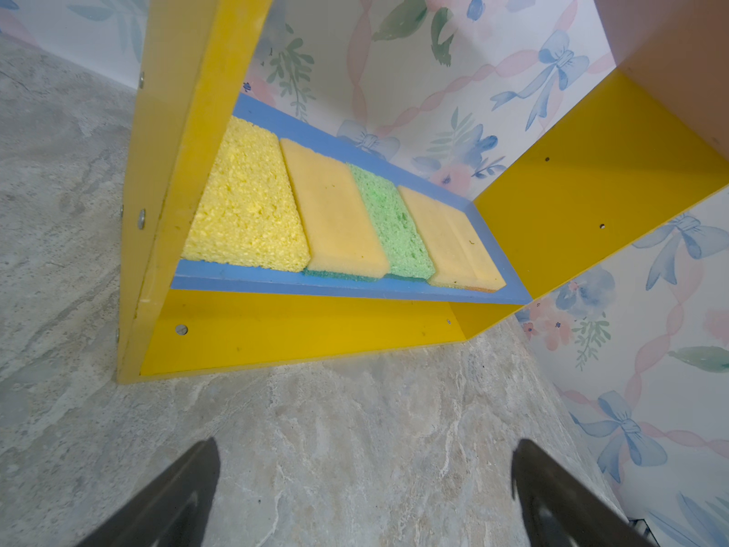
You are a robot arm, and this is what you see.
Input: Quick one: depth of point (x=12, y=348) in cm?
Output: 21.1 centimetres
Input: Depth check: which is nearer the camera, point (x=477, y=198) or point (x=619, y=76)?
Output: Point (x=619, y=76)
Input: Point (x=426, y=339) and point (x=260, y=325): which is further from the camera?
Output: Point (x=426, y=339)
